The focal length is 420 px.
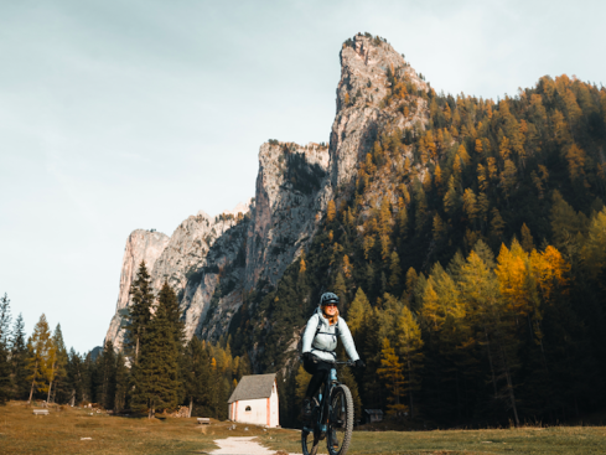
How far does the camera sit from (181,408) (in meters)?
66.1

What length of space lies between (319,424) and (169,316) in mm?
54662

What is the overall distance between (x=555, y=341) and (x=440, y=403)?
1657 centimetres

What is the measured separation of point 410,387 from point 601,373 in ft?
67.7

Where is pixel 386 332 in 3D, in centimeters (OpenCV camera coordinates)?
(1190, 1507, 5998)

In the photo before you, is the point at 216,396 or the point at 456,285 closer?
the point at 456,285

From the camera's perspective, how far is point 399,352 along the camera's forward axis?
5350 centimetres

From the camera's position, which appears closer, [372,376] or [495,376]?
[495,376]

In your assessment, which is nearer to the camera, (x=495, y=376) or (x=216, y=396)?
(x=495, y=376)

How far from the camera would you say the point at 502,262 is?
51.9 meters

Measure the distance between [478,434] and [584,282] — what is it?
1087 inches

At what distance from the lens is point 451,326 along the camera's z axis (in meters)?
49.8

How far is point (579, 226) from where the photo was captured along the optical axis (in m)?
68.7

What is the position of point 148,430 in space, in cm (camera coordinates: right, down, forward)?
(-1351, 1782, 3743)

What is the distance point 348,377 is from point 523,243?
142ft

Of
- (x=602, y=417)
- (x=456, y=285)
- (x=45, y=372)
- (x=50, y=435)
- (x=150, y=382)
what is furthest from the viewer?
(x=45, y=372)

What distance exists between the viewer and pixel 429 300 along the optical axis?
57971 millimetres

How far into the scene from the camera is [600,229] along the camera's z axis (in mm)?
52222

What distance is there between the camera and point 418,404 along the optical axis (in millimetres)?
52285

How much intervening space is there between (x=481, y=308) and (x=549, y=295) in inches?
397

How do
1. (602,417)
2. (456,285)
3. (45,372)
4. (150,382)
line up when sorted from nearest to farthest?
(602,417) → (150,382) → (456,285) → (45,372)

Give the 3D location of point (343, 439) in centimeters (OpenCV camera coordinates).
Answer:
(89, 460, 910)

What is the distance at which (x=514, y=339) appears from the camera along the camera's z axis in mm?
41551
